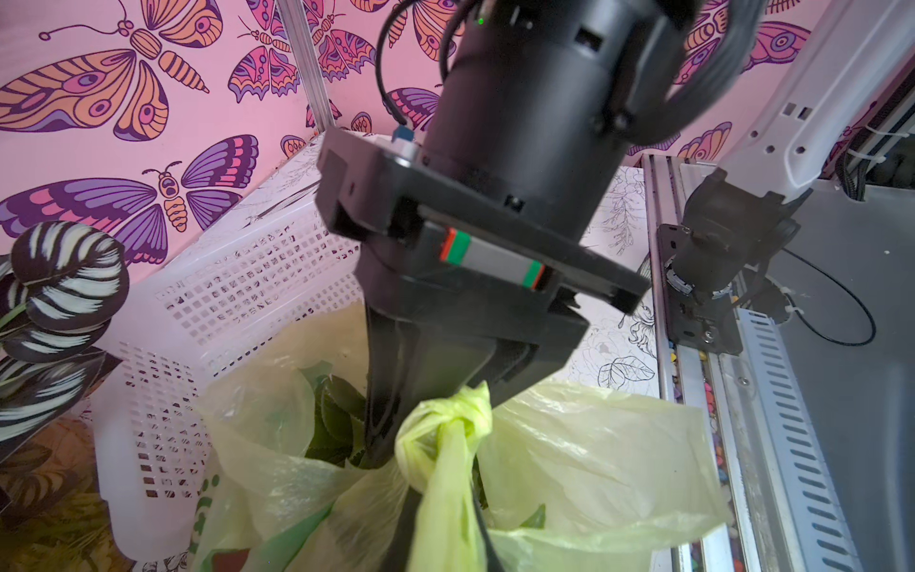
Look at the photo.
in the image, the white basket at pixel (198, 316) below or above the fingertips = above
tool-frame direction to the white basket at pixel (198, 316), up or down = down
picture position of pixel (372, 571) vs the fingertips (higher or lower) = lower
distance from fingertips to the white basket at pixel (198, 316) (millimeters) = 395
